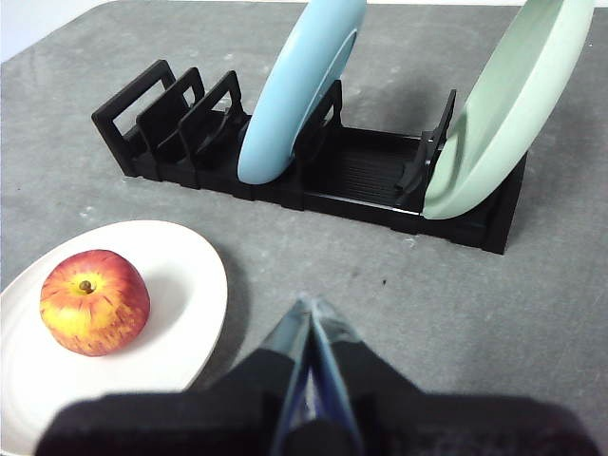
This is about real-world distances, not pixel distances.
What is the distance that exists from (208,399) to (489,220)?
0.31 metres

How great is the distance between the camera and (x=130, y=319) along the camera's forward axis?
0.30 m

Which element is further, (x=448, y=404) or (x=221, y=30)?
(x=221, y=30)

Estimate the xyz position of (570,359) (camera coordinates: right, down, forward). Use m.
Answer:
(0.169, 0.087, 0.281)

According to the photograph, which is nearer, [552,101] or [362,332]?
[552,101]

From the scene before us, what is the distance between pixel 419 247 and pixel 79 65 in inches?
25.23

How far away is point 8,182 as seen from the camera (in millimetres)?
505

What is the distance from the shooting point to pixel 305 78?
11.33 inches

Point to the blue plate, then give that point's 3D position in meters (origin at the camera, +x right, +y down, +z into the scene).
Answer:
[299,91], at (-0.008, -0.092, 0.291)

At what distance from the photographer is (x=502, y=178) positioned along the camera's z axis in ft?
0.85

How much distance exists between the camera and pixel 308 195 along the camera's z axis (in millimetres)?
393

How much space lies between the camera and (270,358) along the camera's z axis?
91mm

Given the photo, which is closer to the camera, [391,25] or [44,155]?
[44,155]

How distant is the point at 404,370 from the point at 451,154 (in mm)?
199

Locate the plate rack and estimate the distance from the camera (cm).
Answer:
[314, 171], 41.9 cm

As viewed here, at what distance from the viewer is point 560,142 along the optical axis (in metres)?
0.42

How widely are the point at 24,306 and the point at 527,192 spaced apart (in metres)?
0.44

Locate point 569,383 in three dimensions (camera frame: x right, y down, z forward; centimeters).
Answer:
(16.3, 9.9, 27.1)

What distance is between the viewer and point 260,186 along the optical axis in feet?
1.34

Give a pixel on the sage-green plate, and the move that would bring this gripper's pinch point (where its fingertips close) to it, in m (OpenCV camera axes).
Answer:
[513,104], offset (0.107, -0.091, 0.095)
